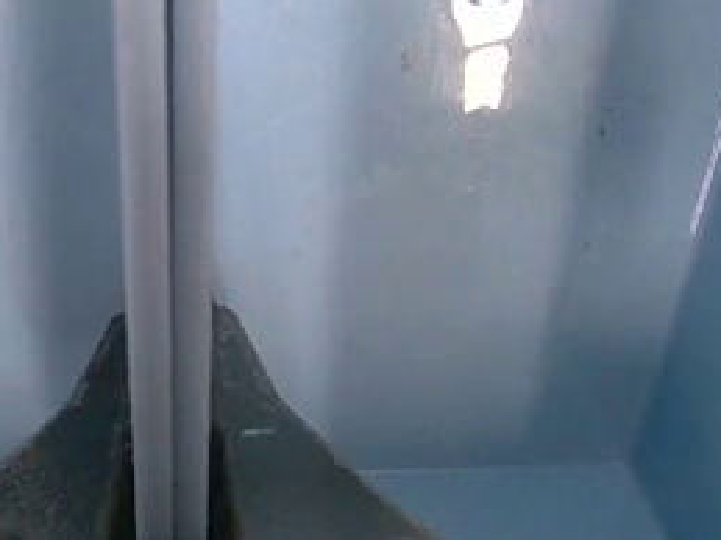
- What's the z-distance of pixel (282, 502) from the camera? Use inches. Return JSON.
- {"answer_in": 3.4}
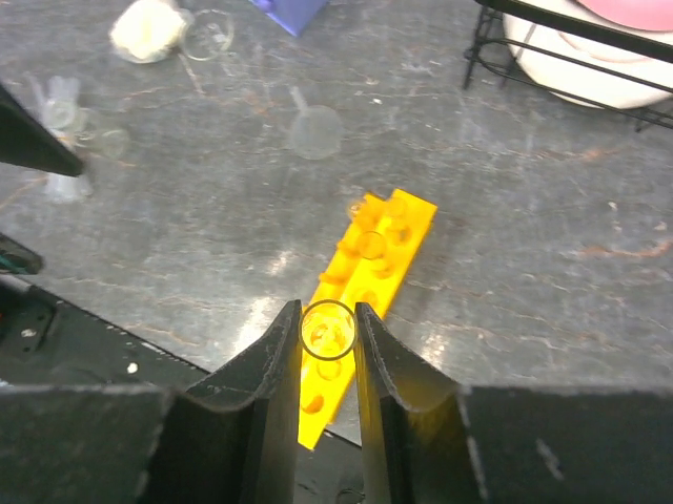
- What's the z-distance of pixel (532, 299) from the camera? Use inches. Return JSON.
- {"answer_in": 16.2}
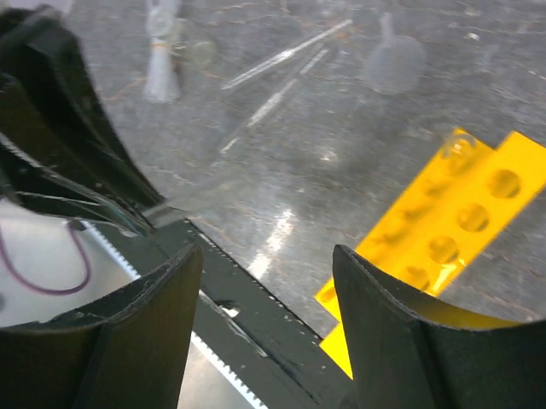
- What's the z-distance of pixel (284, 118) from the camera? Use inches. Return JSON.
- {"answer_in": 16.1}
